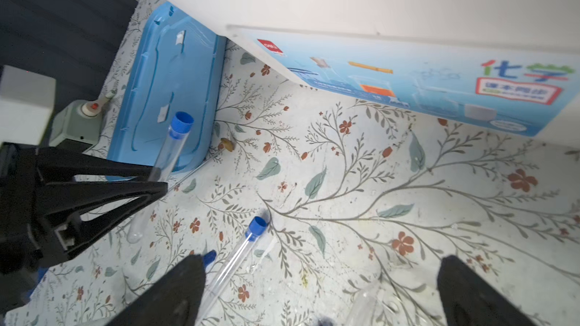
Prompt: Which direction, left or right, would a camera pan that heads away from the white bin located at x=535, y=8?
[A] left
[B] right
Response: [A] left

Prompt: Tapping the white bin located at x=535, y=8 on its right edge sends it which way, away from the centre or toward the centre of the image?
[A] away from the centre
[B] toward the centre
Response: [B] toward the centre

